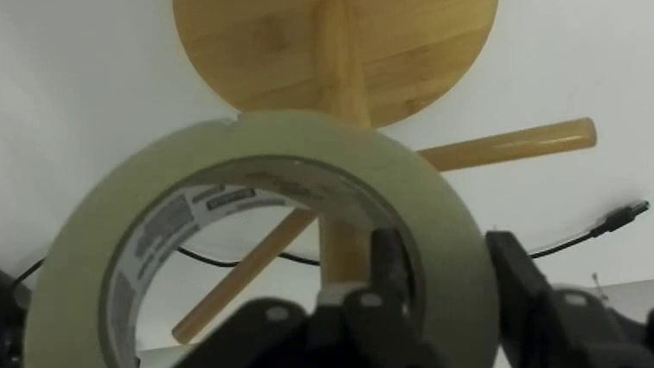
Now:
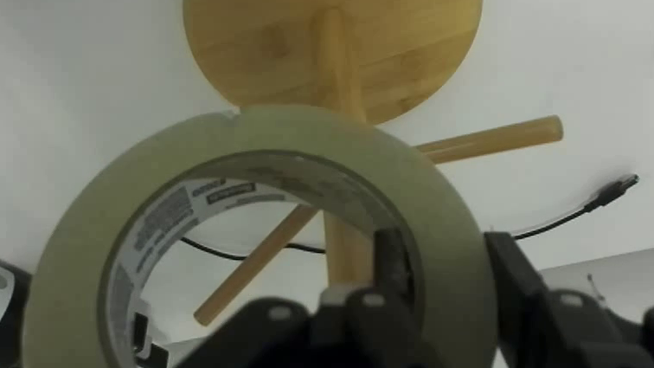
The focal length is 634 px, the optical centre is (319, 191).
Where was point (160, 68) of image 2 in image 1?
[145, 53]
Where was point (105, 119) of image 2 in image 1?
[84, 105]
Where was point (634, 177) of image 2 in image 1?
[645, 204]
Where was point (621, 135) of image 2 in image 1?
[634, 155]
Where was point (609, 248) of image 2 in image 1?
[612, 275]
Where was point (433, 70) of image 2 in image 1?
[441, 72]
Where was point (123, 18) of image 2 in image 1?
out of view
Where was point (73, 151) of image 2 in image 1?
[48, 139]
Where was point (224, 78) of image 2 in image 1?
[214, 67]
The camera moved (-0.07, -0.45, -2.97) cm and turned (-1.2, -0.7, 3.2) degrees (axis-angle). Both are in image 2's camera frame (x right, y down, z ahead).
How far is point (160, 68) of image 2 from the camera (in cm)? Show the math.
Match in image 1: (145, 53)
Lens distortion: small
With the camera's turn undone = (145, 53) rotated by (1.2, 0.7, -3.2) degrees = (145, 49)
Shift in y = 49 - 68 = -19 px
Pixels from centre = 49 - 191 = -142 px
Depth = (focal length · move down - pixels from centre · move ahead) / shift = (634 · (-0.45) - (-142) · (-2.97)) / (-19) = (-285.3 - 421.74) / (-19) = -707.04 / (-19) = 37.2 cm
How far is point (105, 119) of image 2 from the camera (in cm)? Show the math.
Match in image 1: (84, 105)
Lens distortion: small
With the camera's turn undone = (84, 105) rotated by (1.2, 0.7, -3.2) degrees = (87, 105)
Shift in x = 87 - 105 = -18 px
Pixels from centre = 87 - 319 = -232 px
Depth = (focal length · move right - pixels from centre · move ahead) / shift = (634 · (-0.07) - (-232) · (-2.97)) / (-18) = (-44.38 - 689.04) / (-18) = -733.42 / (-18) = 40.7 cm
